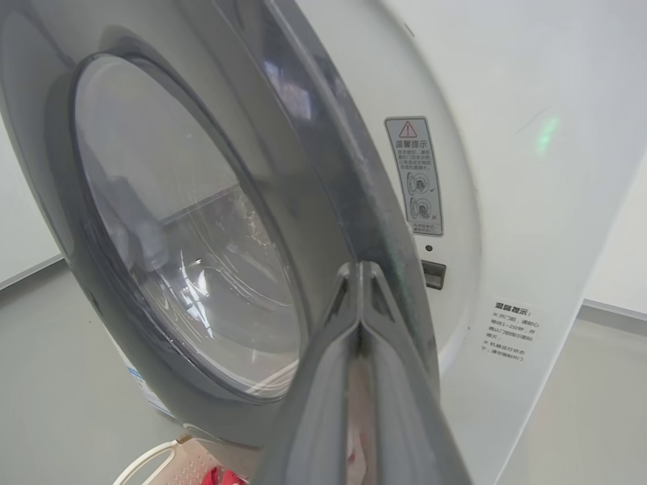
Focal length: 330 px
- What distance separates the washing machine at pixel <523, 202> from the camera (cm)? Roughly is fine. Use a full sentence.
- From where the picture was taken, the washing machine at pixel <523, 202> is about 19 cm away.
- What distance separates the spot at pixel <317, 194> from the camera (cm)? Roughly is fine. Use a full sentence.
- From where the picture was taken, the spot at pixel <317, 194> is about 12 cm away.
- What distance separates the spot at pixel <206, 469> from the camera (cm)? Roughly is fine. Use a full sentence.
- From where the picture was taken, the spot at pixel <206, 469> is about 47 cm away.
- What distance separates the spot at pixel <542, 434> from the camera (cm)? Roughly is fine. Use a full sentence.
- From where the picture was taken, the spot at pixel <542, 434> is about 55 cm away.
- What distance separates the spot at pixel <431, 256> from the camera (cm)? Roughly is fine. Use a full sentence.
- From where the picture was taken, the spot at pixel <431, 256> is about 24 cm away.
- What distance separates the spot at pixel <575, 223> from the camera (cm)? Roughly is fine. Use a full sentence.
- From where the picture was taken, the spot at pixel <575, 223> is about 18 cm away.
